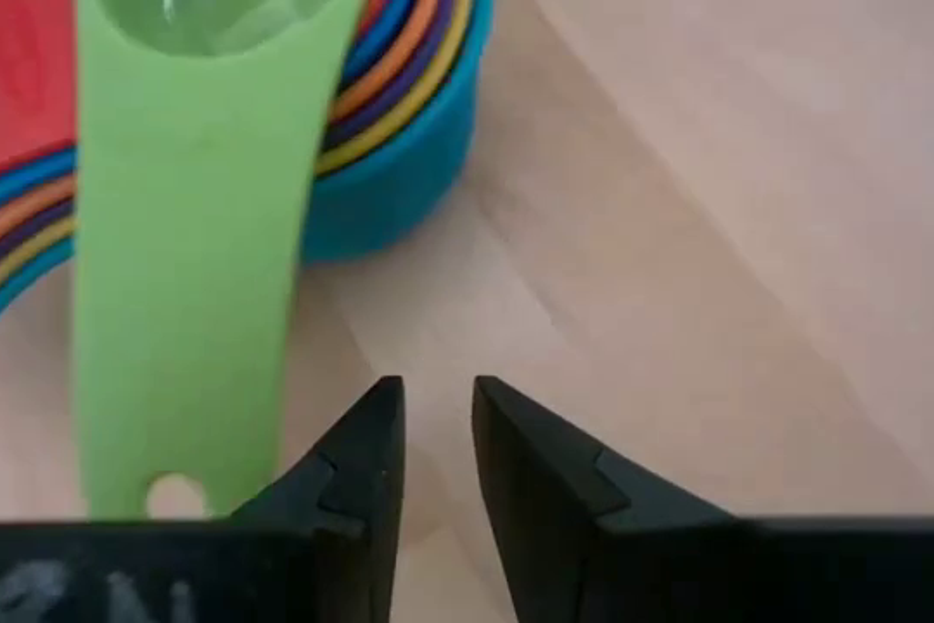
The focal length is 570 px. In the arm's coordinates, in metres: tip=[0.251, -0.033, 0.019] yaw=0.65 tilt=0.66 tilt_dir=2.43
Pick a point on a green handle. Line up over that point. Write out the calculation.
Green handle: pixel (198, 244)
Going straight down, the gripper lands at: (455, 422)
Error right in the image ≈ -0.033 m
Error up in the image ≈ 0.019 m
Image right, in the arm's axes = (cos(yaw), sin(yaw)) = (cos(0.65), sin(0.65)) = (0.796, 0.605)
Image up, in the arm's axes = (-sin(yaw), cos(yaw)) = (-0.605, 0.796)
Move = error right * image right + error up * image up = -0.033 * (0.796, 0.605) + 0.019 * (-0.605, 0.796) = (-0.038, -0.005) m
New position = tip + move = (0.251, -0.033) + (-0.038, -0.005) = (0.213, -0.038) m
Distance to move = sqrt((-0.038)^2 + (-0.005)^2) = 0.038 m
Lined up before the move (within 0.02 m)? 0.038 >= 0.02, so no
